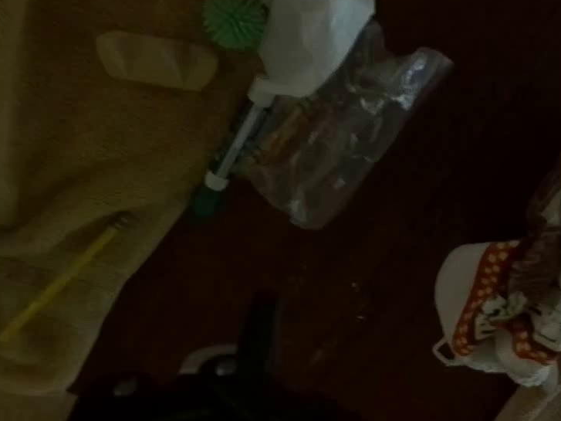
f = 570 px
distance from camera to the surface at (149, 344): 52.6cm
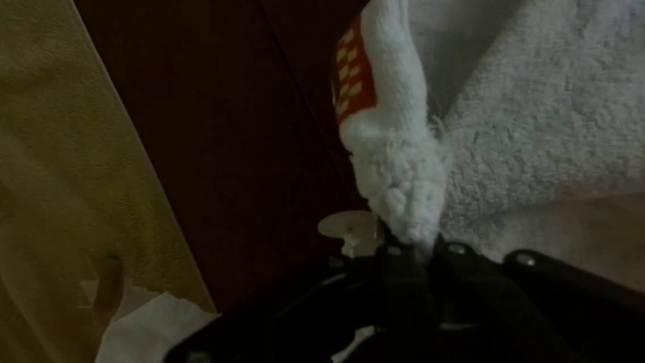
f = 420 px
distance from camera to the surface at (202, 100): 34.2cm
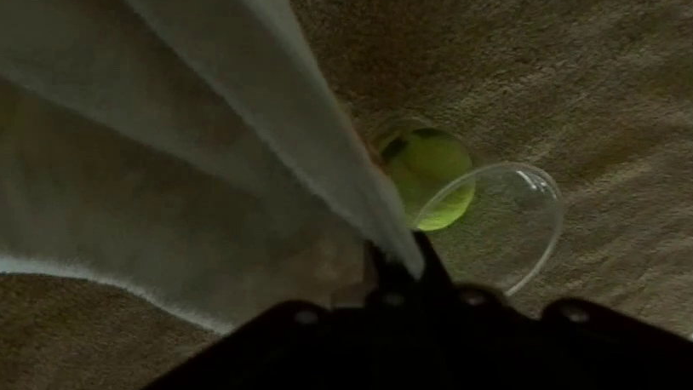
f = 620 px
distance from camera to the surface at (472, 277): 51.7cm
